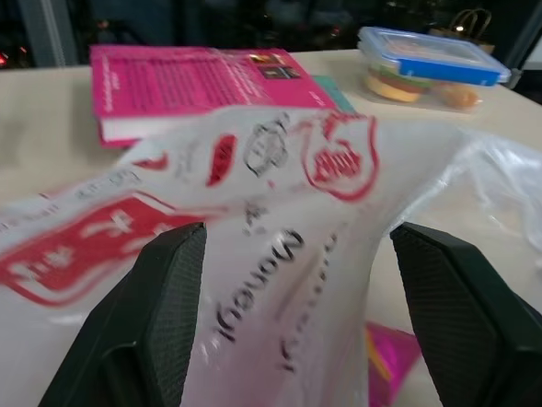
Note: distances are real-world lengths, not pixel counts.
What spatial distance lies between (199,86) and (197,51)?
0.088m

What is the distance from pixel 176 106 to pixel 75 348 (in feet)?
0.922

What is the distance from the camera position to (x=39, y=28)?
61.6cm

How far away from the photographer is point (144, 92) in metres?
0.324

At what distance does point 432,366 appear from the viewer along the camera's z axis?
80mm

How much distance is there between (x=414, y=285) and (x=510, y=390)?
1.27 inches

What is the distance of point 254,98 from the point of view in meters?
0.354

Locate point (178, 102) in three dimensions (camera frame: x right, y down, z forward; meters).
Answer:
(-0.081, -0.088, 0.319)

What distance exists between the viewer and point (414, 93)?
0.525m

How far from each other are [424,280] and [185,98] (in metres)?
0.288

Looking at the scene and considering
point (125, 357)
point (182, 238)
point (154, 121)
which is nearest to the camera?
point (125, 357)

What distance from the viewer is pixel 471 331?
0.066 meters

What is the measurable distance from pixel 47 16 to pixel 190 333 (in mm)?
729

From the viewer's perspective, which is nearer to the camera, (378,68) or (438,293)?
(438,293)

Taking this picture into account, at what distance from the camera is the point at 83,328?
6.1cm

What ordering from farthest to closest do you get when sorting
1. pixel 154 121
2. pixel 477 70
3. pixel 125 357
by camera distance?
pixel 477 70 > pixel 154 121 > pixel 125 357

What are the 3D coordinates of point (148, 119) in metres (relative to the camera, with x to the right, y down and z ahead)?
(-0.099, -0.068, 0.292)

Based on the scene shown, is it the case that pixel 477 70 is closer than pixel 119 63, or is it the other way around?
pixel 119 63

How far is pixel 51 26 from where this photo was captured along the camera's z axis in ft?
2.035

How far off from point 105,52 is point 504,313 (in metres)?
0.417

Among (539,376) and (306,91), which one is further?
(306,91)

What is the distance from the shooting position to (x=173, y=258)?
7.3 cm

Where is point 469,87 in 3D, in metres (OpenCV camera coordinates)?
(0.288, -0.168, 0.533)
